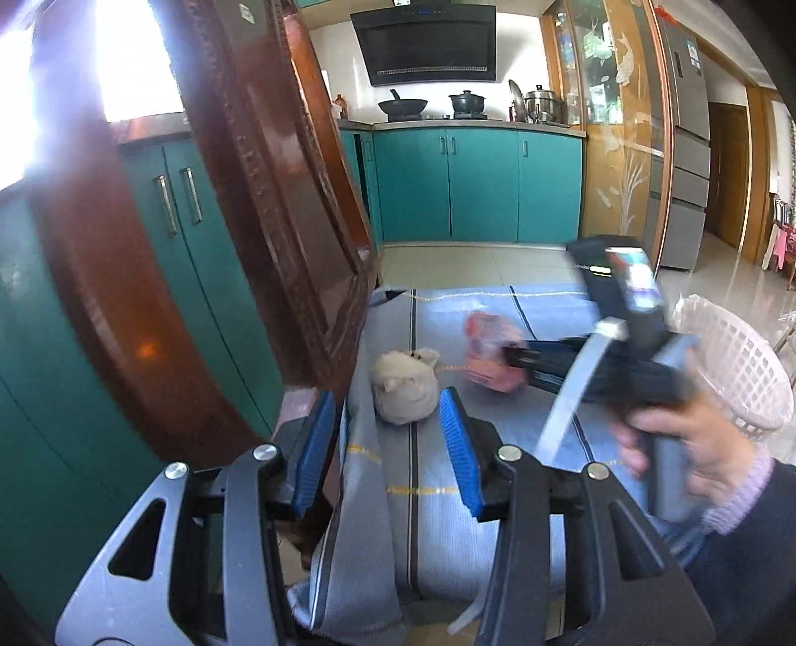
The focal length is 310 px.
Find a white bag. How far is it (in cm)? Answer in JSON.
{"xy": [405, 390], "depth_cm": 26.4}
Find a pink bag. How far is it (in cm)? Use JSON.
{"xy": [484, 348], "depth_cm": 26.2}
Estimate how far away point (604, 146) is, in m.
1.12
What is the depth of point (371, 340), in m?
0.39
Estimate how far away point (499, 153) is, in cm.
147.7
